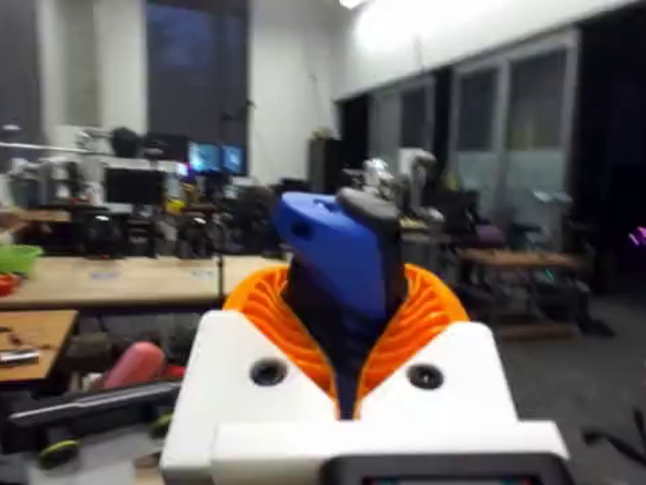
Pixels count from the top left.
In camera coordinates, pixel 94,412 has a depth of 11 inches.
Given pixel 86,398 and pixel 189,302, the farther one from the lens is pixel 189,302.
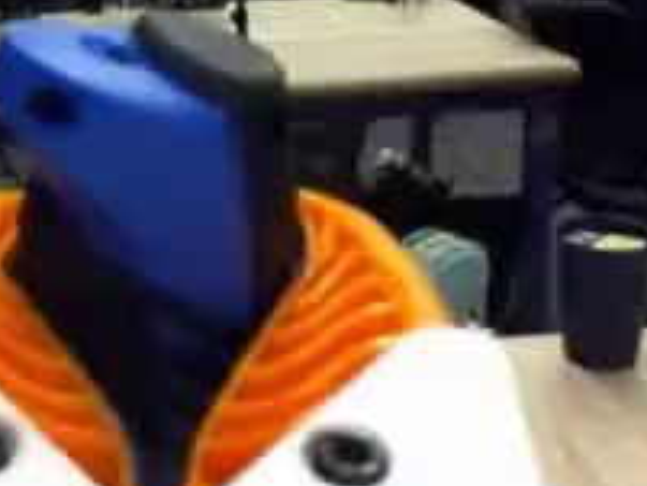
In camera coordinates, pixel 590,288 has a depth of 37 inches.
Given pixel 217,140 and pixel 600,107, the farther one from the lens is pixel 600,107.
